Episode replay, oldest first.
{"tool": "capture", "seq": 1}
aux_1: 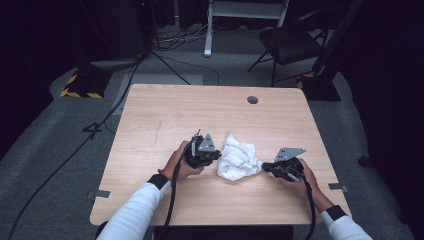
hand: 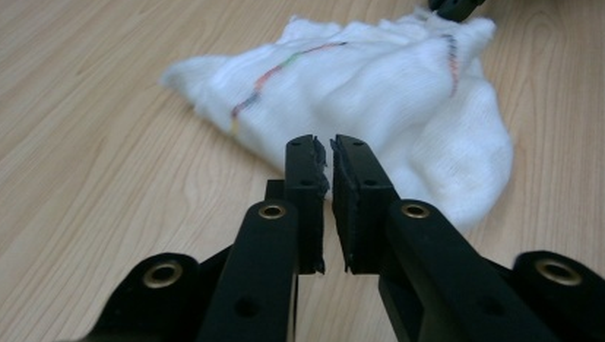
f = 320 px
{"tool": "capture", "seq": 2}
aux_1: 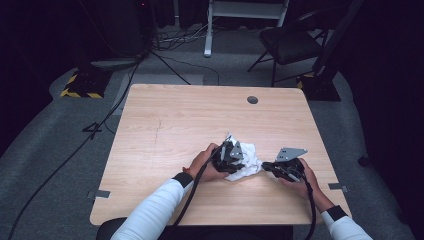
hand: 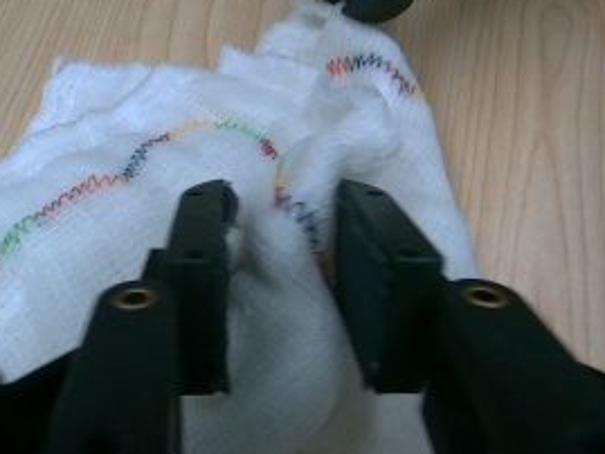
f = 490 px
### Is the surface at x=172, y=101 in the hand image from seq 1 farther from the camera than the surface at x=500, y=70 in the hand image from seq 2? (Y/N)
Y.

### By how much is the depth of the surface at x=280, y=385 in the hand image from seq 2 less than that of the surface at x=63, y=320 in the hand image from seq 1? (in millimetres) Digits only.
62

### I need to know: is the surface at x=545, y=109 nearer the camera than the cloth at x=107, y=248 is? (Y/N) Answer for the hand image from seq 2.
N.

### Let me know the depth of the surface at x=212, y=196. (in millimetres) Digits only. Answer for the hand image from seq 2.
95

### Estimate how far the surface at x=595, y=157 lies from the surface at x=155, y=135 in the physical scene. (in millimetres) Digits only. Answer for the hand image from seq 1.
248

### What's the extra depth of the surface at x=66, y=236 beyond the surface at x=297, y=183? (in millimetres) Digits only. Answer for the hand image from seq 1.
88

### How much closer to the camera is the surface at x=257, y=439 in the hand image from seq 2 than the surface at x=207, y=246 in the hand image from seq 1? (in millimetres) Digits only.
75

